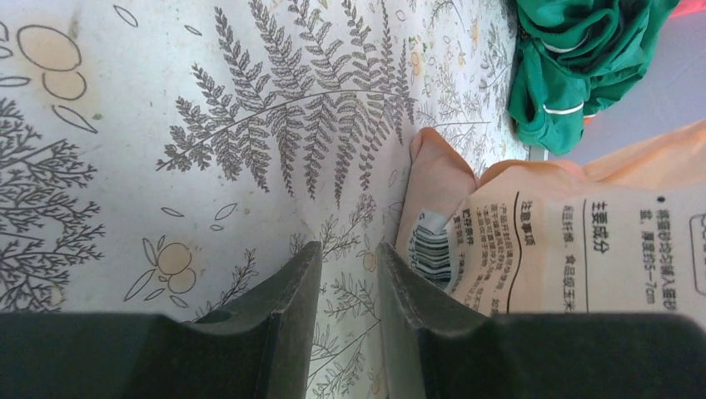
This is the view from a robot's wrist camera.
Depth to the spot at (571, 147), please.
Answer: about 44.6 cm
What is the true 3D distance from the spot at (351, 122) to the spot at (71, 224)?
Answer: about 11.8 cm
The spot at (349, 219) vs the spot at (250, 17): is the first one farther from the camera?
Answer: yes
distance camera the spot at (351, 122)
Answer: about 17.2 cm
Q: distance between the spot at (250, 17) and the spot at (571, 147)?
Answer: about 44.8 cm
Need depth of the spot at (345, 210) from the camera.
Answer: about 17.3 cm
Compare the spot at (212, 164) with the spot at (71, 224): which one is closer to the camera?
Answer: the spot at (71, 224)
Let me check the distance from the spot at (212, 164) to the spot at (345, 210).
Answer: about 7.3 cm
